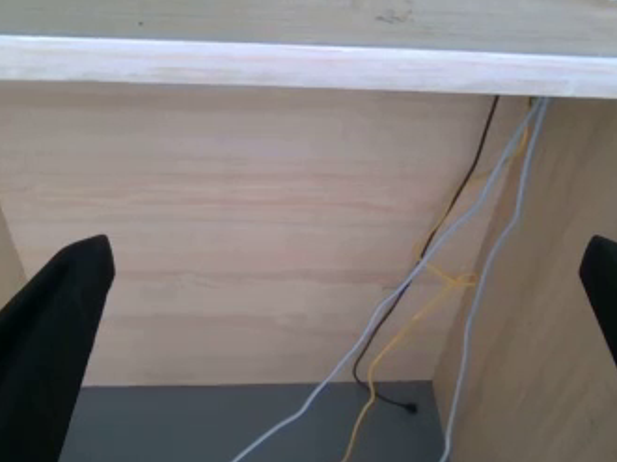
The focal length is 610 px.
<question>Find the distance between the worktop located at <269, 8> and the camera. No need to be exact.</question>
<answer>27 centimeters</answer>
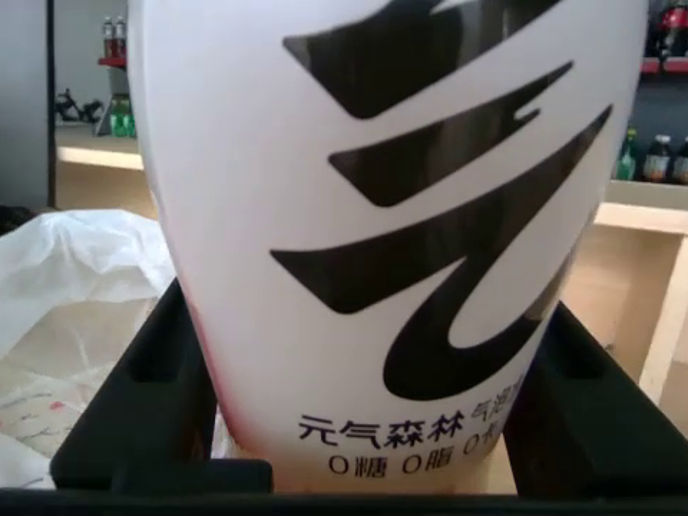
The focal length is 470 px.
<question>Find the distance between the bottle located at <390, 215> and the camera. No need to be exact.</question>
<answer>5 centimeters</answer>
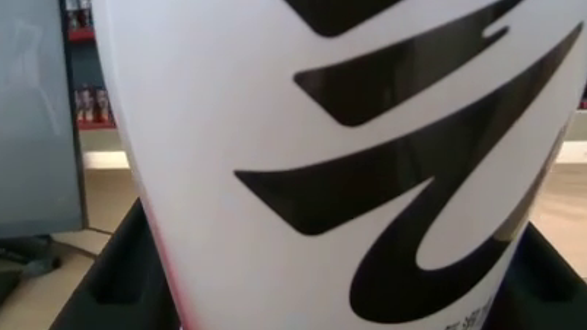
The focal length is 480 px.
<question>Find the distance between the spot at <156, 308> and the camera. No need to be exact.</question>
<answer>8 centimeters</answer>
